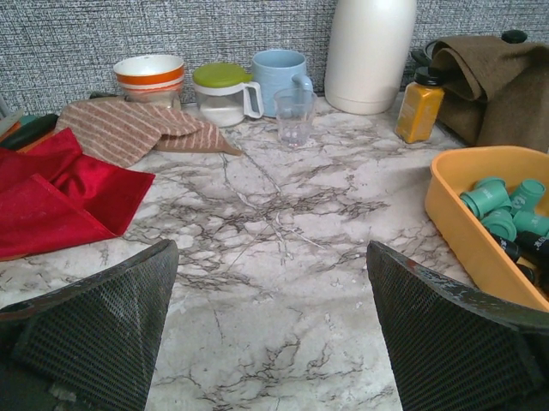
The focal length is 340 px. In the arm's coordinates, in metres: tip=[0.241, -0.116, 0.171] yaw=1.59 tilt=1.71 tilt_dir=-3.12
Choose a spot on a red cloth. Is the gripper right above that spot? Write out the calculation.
Red cloth: at (65, 199)
Where the gripper would land: (263, 388)
Offset right in the picture ≈ -0.217 m
Offset up in the picture ≈ 0.173 m
Picture right, in the arm's axes = (cos(yaw), sin(yaw)) = (cos(1.59), sin(1.59)) = (-0.019, 1.000)
Picture up, in the arm's axes = (-sin(yaw), cos(yaw)) = (-1.000, -0.019)
Move = offset right · picture right + offset up · picture up = -0.217 · (-0.019, 1.000) + 0.173 · (-1.000, -0.019) = (-0.169, -0.220) m
New position = tip + move = (0.241, -0.116) + (-0.169, -0.220) = (0.072, -0.336) m
Length of the move = √((-0.169)² + (-0.220)²) = 0.277 m
Lined up (within 0.02 m)? 0.277 ≥ 0.02, so no
